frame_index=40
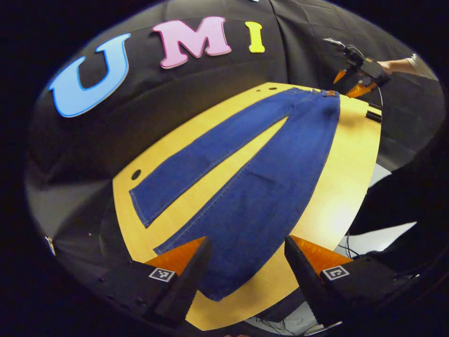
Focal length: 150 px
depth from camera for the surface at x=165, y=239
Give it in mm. 291 mm
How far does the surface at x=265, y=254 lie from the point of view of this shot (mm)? 214 mm
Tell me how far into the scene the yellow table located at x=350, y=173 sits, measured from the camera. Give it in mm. 259 mm
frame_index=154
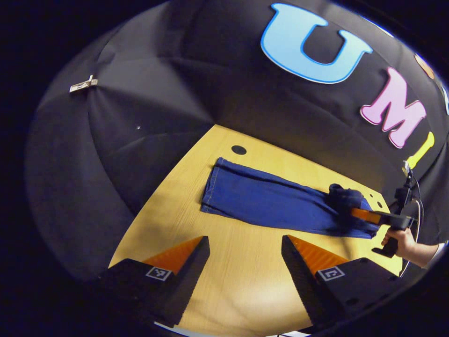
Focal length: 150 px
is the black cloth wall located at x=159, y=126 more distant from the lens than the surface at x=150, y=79 Yes
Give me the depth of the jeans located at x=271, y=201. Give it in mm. 368 mm
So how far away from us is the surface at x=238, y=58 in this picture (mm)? 318 mm
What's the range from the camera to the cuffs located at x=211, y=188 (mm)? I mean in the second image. 357 mm
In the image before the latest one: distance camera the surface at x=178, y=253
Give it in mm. 104 mm
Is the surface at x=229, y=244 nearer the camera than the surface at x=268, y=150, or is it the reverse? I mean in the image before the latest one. The surface at x=229, y=244
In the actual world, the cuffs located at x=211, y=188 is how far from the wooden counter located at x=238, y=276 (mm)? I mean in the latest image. 232 mm
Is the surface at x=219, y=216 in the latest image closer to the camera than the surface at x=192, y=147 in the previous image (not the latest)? Yes
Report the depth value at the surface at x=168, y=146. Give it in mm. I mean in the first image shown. 593 mm
